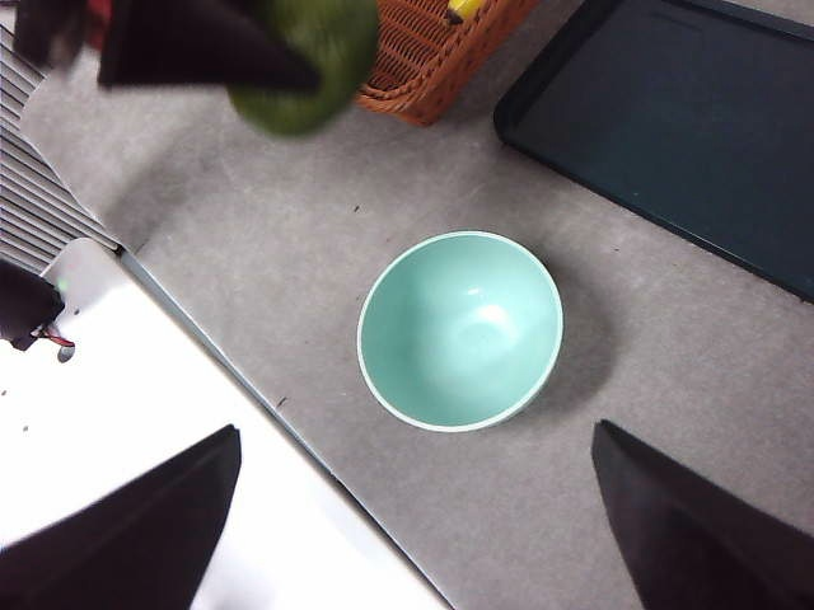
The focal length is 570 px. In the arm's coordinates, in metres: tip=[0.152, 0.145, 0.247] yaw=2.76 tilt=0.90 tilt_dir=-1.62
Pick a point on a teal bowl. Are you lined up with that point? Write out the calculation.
Teal bowl: at (459, 339)
Where the gripper would land if lowered straight down: (570, 533)
Error right in the image: about -0.056 m
Error up in the image: about 0.115 m
Image right, in the arm's axes = (cos(yaw), sin(yaw)) = (cos(2.76), sin(2.76)) = (-0.928, 0.372)
Image up, in the arm's axes = (-sin(yaw), cos(yaw)) = (-0.372, -0.928)
Move = error right * image right + error up * image up = -0.056 * (-0.928, 0.372) + 0.115 * (-0.372, -0.928) = (0.009, -0.128) m
New position = tip + move = (0.152, 0.145) + (0.009, -0.128) = (0.161, 0.017) m
Length of the move = sqrt(0.009^2 + (-0.128)^2) = 0.128 m
Lined up (within 0.02 m)? 0.128 >= 0.02, so no
